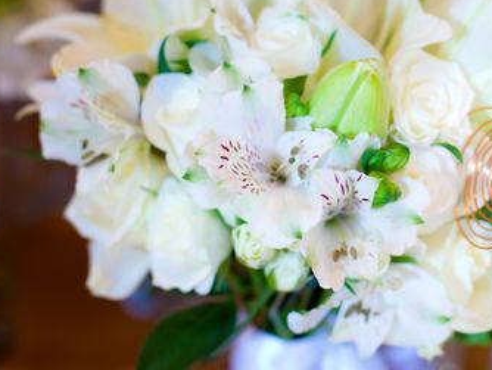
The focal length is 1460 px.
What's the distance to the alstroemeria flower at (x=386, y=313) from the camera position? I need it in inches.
The camera is 25.8 in from the alstroemeria flower at (x=386, y=313).
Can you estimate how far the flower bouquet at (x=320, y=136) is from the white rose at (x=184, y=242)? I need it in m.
About 0.086 m apart.
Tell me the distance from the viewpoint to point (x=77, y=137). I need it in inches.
26.4 in or so.
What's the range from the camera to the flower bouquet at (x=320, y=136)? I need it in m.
Around 0.611 m.
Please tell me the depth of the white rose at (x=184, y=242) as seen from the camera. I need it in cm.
Depth: 64.7 cm.
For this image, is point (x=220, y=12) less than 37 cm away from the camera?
no
